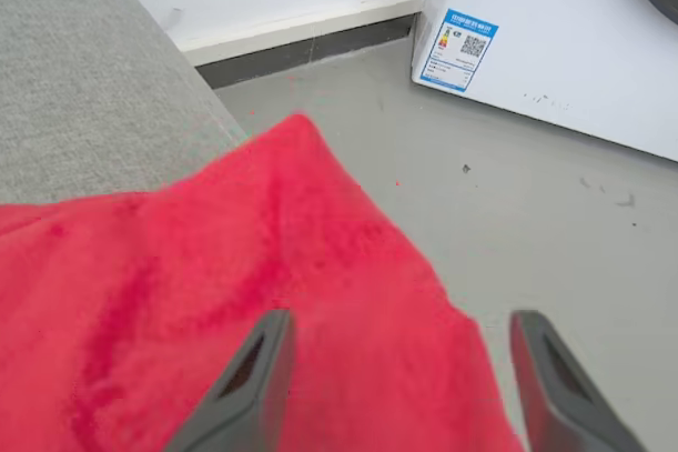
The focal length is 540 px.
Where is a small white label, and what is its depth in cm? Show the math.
Location: (463, 38)
Edge pixels: (445, 86), (472, 18)
Size in pixels = √((472 − 445)² + (86 − 18)²) = 73 px
True size ≈ 9.3 cm
Depth = focal length × true size ÷ size in pixels = 540 × 9.3 ÷ 73 = 68.8 cm
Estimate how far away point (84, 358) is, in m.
0.127
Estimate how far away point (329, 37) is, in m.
0.704
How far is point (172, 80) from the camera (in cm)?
21.7
